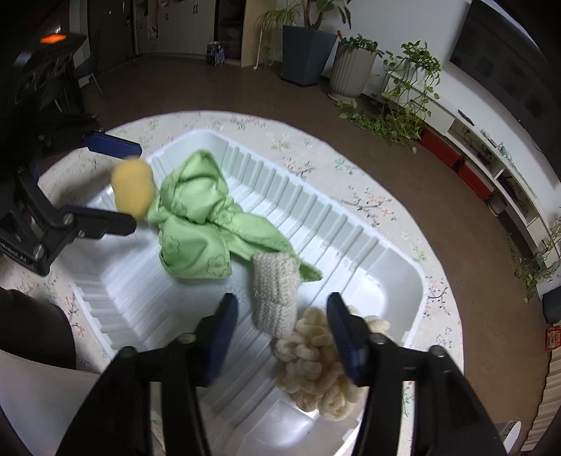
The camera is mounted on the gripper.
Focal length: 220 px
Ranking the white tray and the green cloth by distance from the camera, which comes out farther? the white tray
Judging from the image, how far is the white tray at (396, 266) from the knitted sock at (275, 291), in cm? 10.2 centimeters
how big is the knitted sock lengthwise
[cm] 5.5 centimeters
